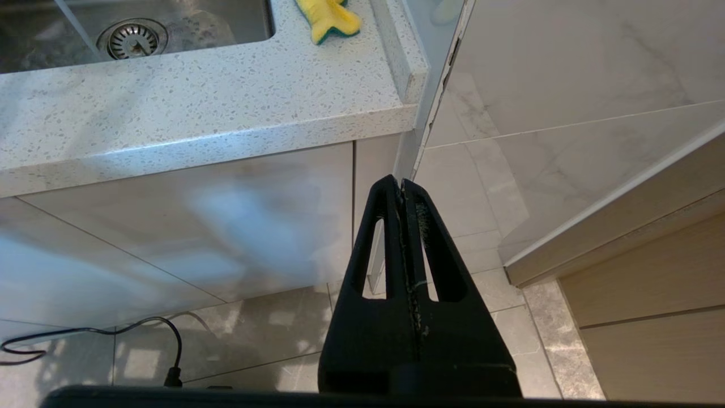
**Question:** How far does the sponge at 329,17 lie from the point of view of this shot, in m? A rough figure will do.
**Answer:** ~0.33m

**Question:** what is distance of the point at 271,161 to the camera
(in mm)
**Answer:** ~370mm

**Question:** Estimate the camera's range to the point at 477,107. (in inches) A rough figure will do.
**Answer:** ~13in

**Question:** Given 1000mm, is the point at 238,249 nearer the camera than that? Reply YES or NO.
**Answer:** YES

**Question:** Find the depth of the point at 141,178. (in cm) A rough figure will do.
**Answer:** ~36cm

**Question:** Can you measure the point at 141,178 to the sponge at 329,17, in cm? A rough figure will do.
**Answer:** ~24cm

